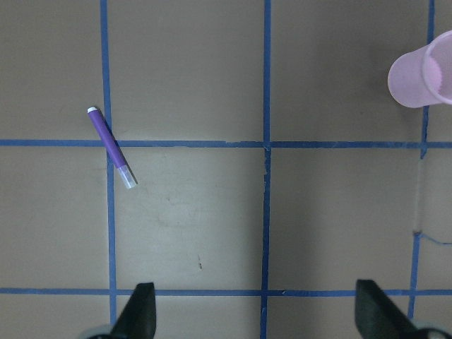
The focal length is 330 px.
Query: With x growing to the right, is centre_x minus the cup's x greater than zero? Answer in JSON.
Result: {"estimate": "no"}
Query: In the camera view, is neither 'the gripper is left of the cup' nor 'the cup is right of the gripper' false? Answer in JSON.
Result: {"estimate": "yes"}
